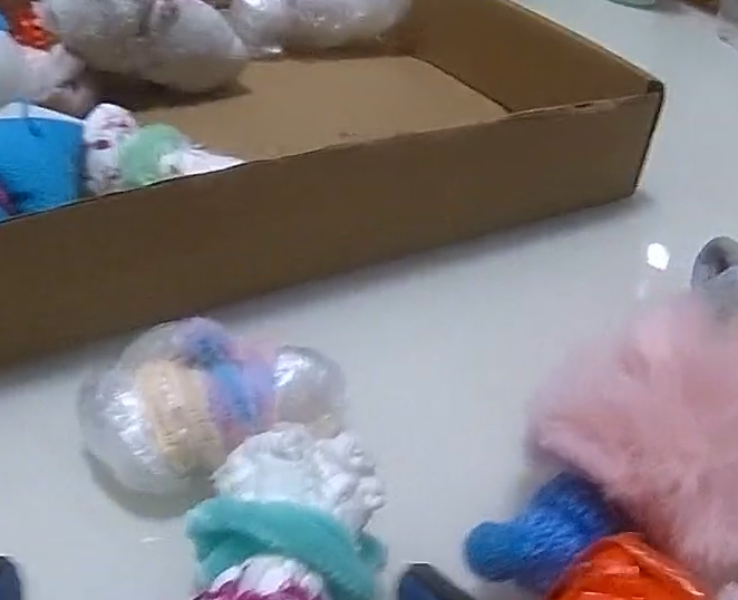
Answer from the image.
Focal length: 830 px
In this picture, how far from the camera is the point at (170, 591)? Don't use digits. Sixteen centimetres.
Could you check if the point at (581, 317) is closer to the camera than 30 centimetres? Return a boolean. True
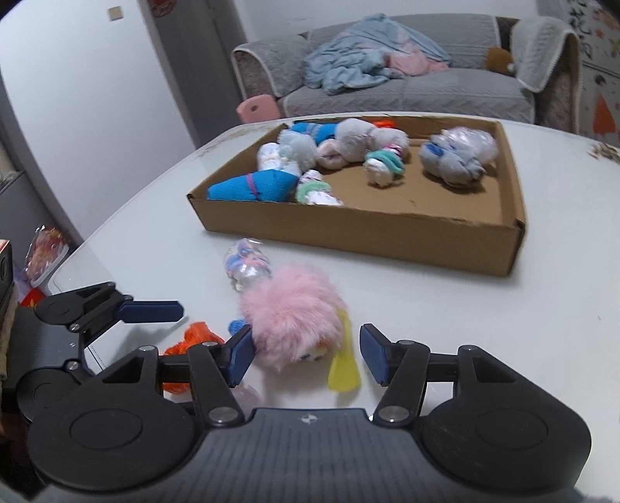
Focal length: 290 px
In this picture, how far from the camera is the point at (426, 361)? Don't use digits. Eight centimetres.
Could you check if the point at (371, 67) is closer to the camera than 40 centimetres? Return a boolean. False
